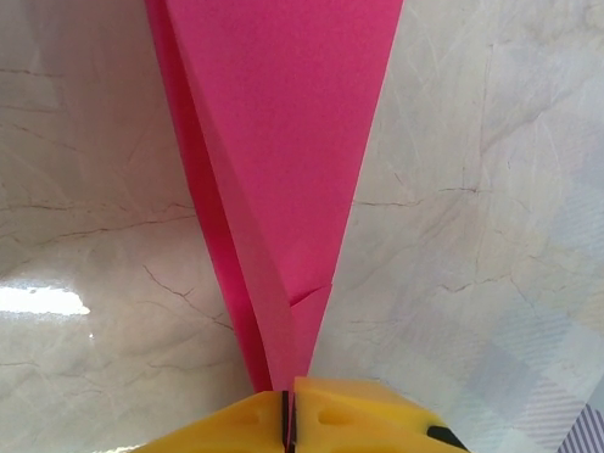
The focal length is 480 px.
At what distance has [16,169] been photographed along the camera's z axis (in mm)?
89

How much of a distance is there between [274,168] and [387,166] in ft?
0.153

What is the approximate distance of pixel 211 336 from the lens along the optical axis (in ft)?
0.456

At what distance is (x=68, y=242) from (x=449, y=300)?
0.583 feet

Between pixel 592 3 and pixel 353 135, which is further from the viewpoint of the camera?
pixel 592 3

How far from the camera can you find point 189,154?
0.363ft

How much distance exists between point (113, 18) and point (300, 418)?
0.080 metres

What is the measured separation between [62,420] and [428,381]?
0.616ft

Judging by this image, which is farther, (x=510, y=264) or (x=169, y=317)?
(x=510, y=264)

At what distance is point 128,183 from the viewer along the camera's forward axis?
0.342ft

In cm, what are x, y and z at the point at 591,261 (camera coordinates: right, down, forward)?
(20.5, 2.5, 34.4)

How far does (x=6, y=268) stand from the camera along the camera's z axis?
9.5 cm

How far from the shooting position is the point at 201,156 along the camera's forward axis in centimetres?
11.3

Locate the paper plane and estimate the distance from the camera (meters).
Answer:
(279, 124), 0.123 meters

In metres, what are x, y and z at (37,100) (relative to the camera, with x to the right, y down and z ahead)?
(-0.049, -0.023, 0.087)

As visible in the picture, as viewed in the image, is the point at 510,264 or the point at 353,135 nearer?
the point at 353,135

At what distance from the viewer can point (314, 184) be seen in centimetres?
13.9

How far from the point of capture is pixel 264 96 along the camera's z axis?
11.7cm
